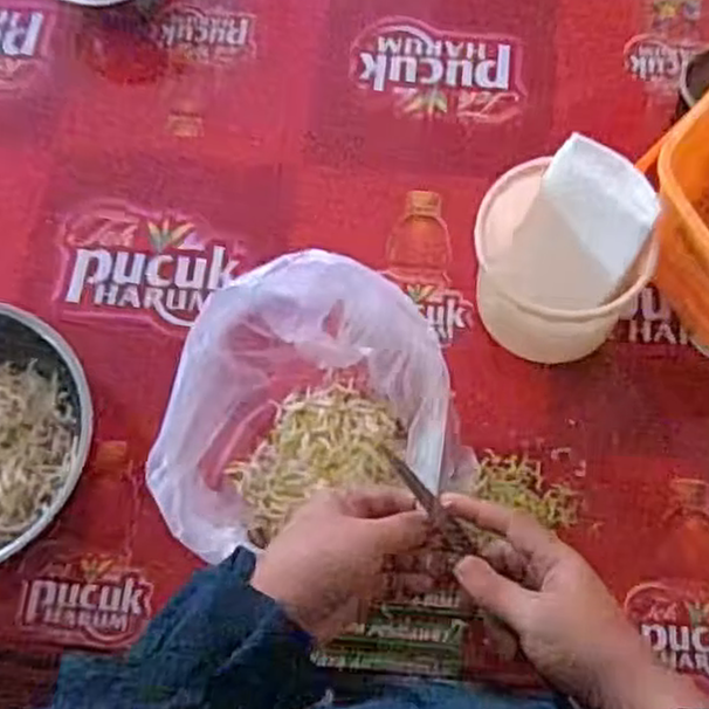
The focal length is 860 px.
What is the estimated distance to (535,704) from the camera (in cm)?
42.3

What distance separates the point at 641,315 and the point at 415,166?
23.1cm

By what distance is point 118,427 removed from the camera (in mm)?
685

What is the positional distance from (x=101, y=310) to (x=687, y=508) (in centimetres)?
48.4

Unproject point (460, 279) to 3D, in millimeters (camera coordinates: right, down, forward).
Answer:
(88, -62, 698)

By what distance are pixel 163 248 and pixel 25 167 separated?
15.9cm

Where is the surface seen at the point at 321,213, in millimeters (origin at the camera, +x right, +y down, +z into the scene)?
(-27, -119, 733)

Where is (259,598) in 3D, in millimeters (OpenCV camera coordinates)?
(-47, 123, 438)

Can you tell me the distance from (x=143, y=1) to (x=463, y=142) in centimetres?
32.9

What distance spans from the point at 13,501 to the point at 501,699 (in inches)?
15.24

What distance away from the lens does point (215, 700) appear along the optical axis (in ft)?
1.30

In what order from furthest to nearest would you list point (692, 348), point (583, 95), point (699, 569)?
point (583, 95) > point (692, 348) > point (699, 569)

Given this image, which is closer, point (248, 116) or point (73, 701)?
point (73, 701)

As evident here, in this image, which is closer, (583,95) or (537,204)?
(537,204)

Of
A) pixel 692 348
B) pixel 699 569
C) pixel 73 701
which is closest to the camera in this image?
pixel 73 701

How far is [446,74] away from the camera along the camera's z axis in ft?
2.54

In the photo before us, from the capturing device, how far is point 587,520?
0.61 metres

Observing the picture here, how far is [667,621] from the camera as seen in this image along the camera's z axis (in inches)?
23.00

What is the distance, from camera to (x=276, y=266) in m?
0.60

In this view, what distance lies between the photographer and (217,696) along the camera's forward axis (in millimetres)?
397

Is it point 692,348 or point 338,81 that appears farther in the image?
point 338,81

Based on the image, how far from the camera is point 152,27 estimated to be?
0.81 m

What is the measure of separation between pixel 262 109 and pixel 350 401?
294 mm
